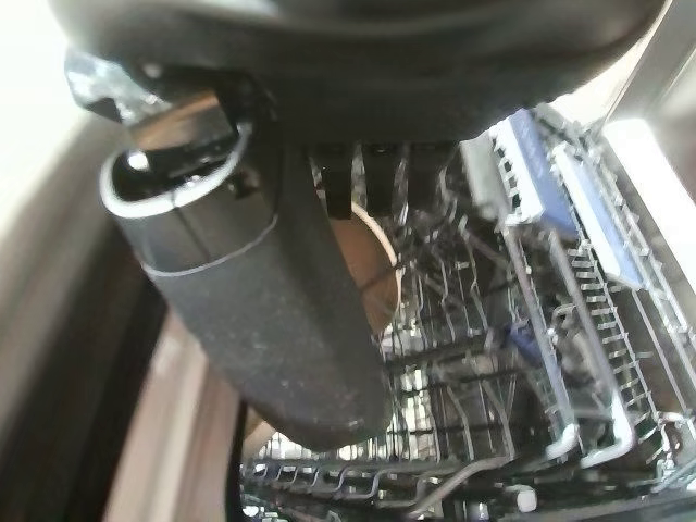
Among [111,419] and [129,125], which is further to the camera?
[111,419]

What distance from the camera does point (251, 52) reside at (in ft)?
0.178

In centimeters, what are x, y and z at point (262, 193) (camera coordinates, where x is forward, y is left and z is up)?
(6.2, 1.6, 1.5)

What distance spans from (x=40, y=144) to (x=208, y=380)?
8.3 cm

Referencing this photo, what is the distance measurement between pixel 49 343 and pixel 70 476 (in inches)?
1.76

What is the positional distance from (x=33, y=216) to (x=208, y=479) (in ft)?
0.277

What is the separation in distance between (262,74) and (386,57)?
0.022 meters

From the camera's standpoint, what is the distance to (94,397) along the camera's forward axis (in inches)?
3.45

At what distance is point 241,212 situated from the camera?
0.200 feet

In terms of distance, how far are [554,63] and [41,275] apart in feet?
0.470

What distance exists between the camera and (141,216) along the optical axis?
5.9 cm

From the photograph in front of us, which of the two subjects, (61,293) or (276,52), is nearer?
(276,52)

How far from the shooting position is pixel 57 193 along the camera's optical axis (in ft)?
0.293

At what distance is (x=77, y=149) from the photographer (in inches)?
3.56

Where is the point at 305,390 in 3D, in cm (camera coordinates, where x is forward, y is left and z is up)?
(9.5, 1.2, -3.5)

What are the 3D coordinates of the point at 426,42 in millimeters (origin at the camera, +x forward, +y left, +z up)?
(52, -13, 36)

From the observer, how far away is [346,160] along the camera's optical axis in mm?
86

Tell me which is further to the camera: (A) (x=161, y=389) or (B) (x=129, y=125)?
(A) (x=161, y=389)

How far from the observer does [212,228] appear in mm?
62

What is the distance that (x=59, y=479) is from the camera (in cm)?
7.6

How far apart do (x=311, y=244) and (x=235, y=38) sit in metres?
0.037
